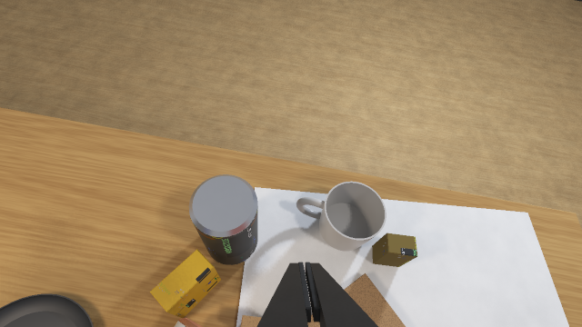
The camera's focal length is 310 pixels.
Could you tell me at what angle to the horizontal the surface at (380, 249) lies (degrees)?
90
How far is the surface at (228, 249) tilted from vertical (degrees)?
0
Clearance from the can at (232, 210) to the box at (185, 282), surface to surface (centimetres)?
1.0
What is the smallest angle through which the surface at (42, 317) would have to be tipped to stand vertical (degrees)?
90
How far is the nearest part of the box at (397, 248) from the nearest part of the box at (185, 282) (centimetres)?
19.4
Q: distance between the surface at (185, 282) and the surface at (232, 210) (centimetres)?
8.8
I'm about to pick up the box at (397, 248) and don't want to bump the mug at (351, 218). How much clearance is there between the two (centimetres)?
0.8
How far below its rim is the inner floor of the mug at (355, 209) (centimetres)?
5.6
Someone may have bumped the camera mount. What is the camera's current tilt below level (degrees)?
59
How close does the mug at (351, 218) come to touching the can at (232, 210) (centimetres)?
5.6
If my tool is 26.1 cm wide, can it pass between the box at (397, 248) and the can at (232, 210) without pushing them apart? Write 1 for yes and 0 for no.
0
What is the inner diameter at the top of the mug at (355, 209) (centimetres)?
7.2
